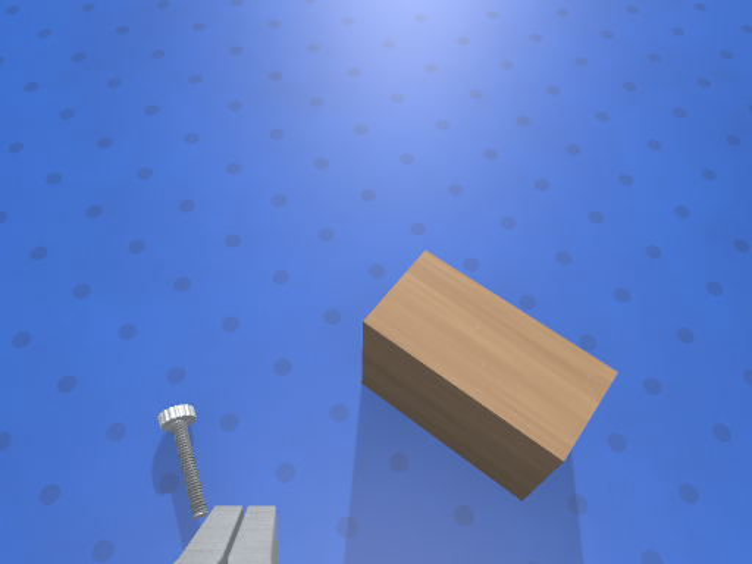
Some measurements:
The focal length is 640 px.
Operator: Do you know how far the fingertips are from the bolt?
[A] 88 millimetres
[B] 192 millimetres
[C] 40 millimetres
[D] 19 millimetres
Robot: C
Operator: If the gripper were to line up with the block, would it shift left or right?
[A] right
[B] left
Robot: A
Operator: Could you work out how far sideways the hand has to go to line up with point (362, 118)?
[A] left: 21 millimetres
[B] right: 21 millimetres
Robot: B
